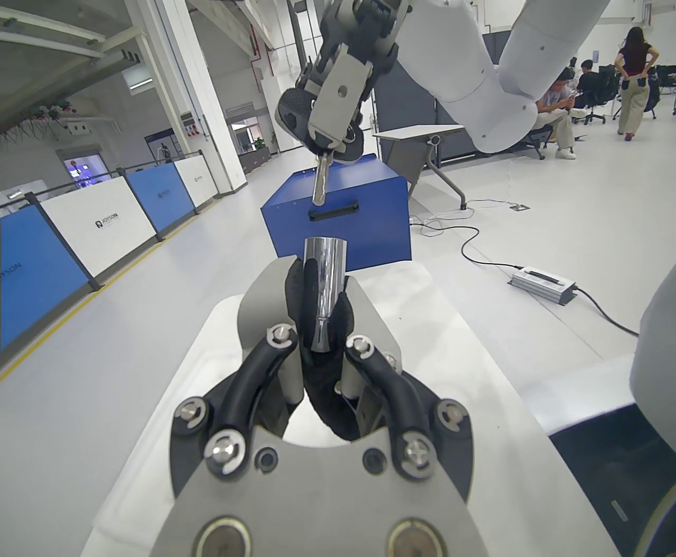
* **the lock located at column 326, row 264-to-spot at pixel column 81, row 518 depth gap:** 709 millimetres
* **the spot at pixel column 545, row 520-to-spot at pixel column 202, row 311 depth gap:** 1689 millimetres
* **the spot at pixel column 86, row 484-to-spot at pixel column 266, row 60 depth gap:** 5226 millimetres
* **the spot at pixel column 67, row 178/the spot at pixel column 321, row 271 closer to camera:** The spot at pixel column 321, row 271
* **distance between the lock located at column 326, row 264 and the spot at pixel column 202, row 311:** 2030 millimetres
